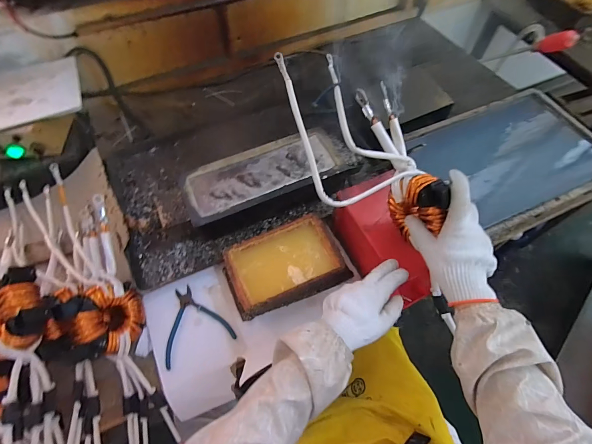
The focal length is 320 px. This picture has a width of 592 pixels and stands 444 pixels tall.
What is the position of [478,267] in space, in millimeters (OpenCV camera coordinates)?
(235, 58, 407)

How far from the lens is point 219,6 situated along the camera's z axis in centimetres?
86.3

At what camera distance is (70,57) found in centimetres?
77.5

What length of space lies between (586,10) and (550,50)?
9.07 inches

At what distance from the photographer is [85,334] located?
1.676 feet

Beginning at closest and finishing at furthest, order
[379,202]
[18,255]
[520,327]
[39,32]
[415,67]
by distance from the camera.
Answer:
1. [520,327]
2. [379,202]
3. [18,255]
4. [39,32]
5. [415,67]

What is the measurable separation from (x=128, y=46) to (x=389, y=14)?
832 mm

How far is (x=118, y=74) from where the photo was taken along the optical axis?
0.853 metres

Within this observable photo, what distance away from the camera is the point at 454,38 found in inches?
52.21

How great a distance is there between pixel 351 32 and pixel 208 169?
30.22 inches

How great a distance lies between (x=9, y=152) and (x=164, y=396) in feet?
2.153

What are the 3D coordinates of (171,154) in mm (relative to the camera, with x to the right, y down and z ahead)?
(-318, -173, 806)

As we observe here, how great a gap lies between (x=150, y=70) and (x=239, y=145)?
1.169ft

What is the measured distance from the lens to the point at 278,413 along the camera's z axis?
34.7cm

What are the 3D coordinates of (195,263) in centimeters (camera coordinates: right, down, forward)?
(-20.7, 8.5, 65.1)

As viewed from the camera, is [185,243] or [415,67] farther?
[415,67]

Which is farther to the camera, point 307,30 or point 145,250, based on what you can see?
point 307,30

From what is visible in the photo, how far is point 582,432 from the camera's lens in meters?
0.303

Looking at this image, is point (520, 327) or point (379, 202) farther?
point (379, 202)

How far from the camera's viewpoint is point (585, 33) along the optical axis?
1.096 meters

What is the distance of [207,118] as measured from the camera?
884mm

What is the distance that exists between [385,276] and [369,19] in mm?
993

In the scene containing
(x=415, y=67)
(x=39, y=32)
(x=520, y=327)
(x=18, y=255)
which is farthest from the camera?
(x=415, y=67)
